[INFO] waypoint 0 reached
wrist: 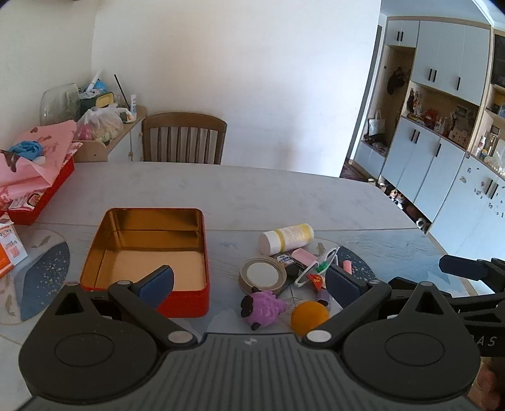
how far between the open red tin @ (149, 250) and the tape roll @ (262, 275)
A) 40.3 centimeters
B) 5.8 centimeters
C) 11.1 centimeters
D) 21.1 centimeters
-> D
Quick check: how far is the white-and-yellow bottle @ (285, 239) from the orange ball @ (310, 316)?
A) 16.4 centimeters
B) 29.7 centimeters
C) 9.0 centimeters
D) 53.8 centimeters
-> A
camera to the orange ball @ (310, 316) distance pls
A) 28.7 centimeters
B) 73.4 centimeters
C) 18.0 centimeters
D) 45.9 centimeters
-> A
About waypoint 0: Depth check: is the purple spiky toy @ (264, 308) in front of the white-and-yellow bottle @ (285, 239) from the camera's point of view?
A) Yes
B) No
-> A
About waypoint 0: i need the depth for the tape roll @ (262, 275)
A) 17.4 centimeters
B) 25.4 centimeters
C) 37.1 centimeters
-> C
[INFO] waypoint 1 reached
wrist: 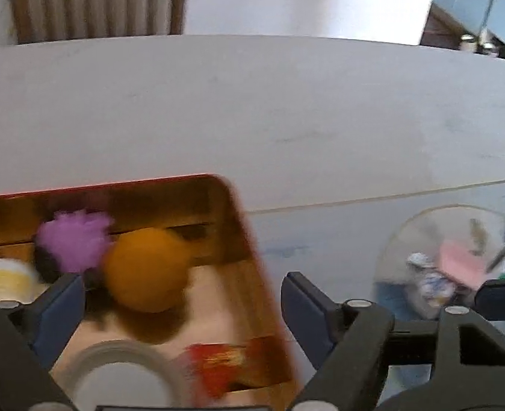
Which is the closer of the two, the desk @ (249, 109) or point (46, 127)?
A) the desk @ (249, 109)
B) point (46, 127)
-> B
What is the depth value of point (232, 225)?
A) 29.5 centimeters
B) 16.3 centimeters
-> A
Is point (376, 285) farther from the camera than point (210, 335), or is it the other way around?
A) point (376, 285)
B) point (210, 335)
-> A
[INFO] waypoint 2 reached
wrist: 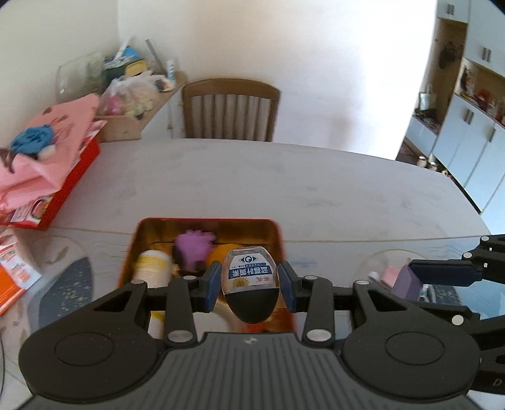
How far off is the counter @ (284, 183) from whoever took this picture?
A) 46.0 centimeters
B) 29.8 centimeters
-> A
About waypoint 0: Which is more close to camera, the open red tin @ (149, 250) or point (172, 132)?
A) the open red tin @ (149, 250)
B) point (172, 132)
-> A
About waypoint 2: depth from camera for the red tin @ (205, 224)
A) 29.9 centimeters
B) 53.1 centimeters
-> A
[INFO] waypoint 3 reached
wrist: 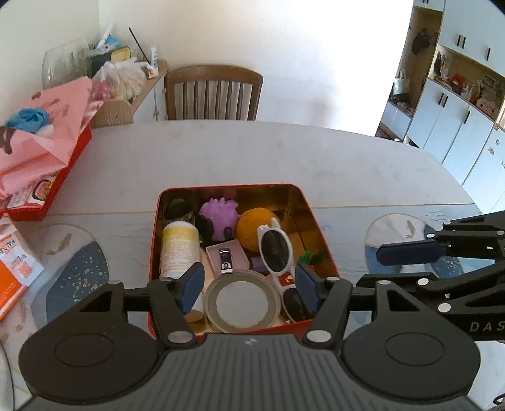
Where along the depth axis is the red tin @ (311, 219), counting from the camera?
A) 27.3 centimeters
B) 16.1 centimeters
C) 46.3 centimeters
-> A
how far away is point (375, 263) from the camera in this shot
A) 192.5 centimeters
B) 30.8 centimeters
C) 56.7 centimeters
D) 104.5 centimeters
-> B
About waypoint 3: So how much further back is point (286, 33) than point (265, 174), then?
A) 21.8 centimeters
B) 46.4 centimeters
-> B
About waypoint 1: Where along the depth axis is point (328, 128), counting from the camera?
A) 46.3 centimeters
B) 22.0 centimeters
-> A
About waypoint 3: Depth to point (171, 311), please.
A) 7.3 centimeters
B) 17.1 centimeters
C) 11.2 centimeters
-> A
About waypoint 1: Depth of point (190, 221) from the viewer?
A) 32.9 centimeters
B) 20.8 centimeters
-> A
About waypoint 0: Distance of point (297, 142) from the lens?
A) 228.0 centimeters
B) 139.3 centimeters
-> B
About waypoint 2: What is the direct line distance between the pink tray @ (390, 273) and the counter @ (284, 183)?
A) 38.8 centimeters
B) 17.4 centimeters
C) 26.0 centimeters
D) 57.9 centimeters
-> C
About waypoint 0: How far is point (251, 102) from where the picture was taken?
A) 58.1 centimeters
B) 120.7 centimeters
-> B
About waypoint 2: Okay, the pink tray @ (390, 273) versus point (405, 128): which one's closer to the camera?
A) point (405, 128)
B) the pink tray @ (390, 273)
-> B
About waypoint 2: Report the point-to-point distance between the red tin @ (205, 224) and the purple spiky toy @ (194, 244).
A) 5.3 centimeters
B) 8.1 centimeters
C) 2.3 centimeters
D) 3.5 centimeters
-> D
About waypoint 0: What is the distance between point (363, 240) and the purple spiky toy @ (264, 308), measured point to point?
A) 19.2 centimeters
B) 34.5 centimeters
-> B
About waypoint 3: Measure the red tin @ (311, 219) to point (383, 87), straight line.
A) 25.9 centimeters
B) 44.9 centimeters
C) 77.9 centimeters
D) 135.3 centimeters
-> D
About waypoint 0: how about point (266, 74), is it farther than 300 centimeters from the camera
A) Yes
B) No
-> B
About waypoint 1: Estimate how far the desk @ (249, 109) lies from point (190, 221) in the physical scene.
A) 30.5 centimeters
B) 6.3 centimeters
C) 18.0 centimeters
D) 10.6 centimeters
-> C
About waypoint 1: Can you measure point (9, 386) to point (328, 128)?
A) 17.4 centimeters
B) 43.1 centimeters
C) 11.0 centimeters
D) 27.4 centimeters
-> B
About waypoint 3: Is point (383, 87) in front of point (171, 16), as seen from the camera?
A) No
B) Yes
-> A
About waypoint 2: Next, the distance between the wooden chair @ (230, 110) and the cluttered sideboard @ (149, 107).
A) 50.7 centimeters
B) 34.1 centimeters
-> A
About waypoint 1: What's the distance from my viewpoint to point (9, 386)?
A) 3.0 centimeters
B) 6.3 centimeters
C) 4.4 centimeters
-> B
